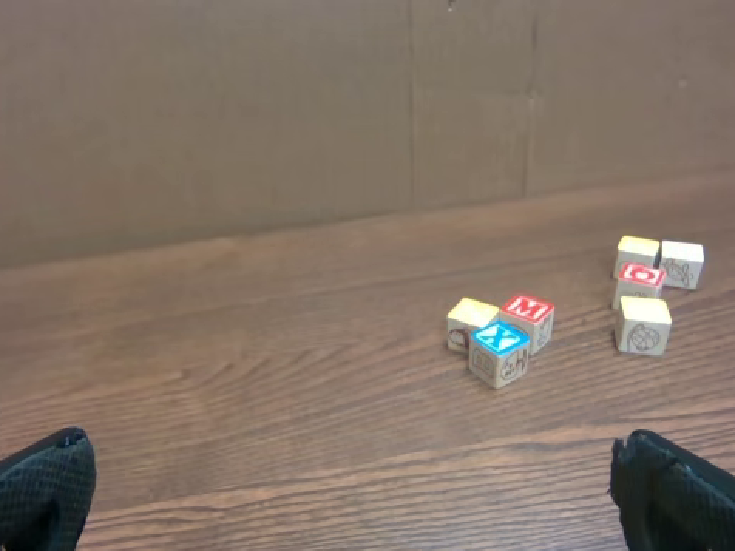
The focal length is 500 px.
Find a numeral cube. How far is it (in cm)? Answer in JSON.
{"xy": [527, 310], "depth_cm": 37.2}
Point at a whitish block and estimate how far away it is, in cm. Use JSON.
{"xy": [641, 324], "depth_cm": 35.1}
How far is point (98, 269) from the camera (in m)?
0.571
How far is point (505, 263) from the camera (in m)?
0.500
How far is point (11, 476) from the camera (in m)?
0.070
